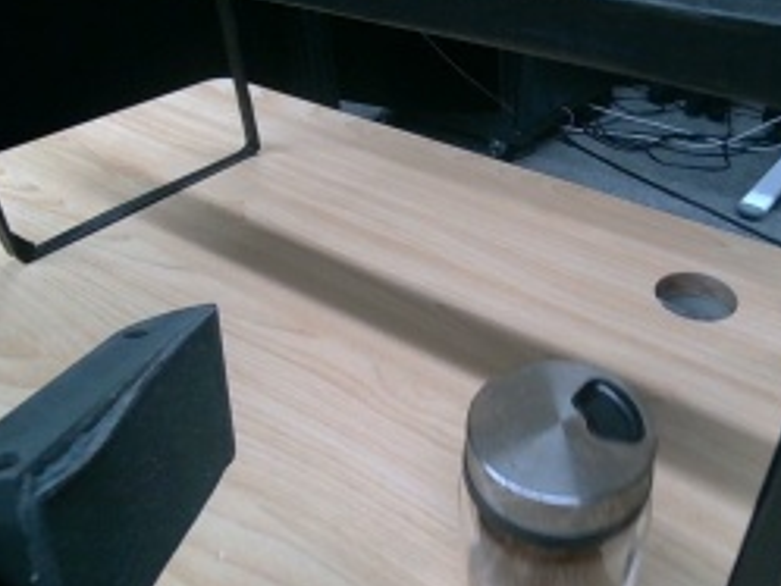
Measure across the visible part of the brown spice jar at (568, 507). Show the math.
Physical span ≈ 5.4 cm
Opposite edges: (468, 507), (650, 507)
Span in pixels = 650 − 468 = 182 px
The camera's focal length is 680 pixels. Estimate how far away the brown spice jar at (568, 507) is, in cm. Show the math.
Depth = focal length × physical span ÷ span in pixels = 680 × 5.4 ÷ 182 = 20.2 cm
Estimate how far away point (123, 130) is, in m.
0.63
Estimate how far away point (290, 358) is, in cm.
38.6
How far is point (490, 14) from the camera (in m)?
0.18
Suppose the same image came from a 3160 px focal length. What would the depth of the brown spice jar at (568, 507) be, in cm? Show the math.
Depth = focal length × physical span ÷ span in pixels = 3160 × 5.4 ÷ 182 = 93.8 cm
